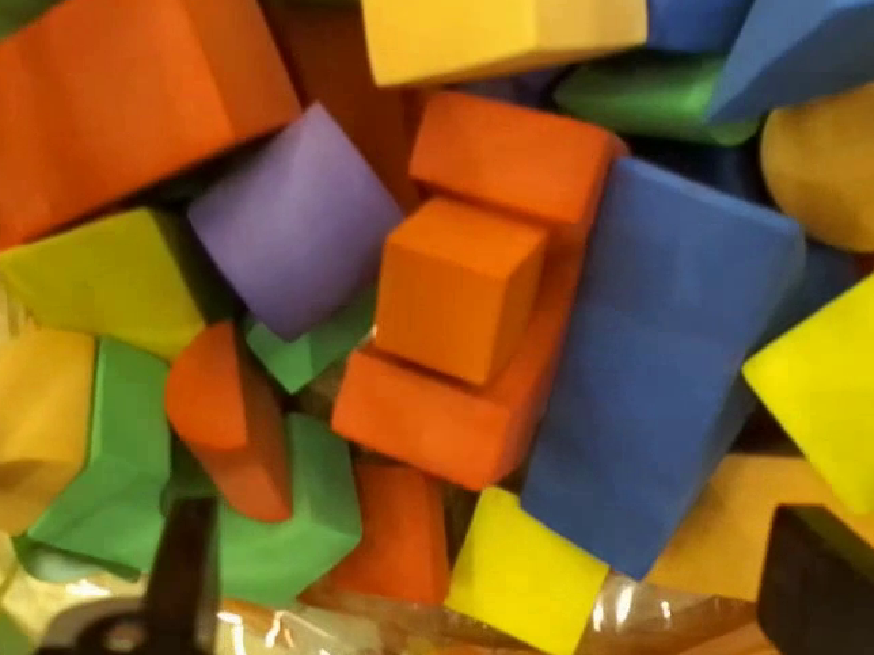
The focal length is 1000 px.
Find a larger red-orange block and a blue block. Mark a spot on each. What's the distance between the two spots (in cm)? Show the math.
Larger red-orange block: at (139, 82), depth ≈ 18.9 cm
Blue block: at (694, 265), depth ≈ 19.1 cm
Gap in the image plane ≈ 11.2 cm
Depth gap = 19.1 − 18.9 = 0.2 cm
Total distance = √(gap in the image plane² + depth gap²) = √(11.2² + 0.2²) = 11.2 cm
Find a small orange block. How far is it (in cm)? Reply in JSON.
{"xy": [398, 563], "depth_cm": 26.1}
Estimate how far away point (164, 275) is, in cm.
22.2
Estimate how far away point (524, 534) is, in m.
0.261
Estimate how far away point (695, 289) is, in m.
0.193
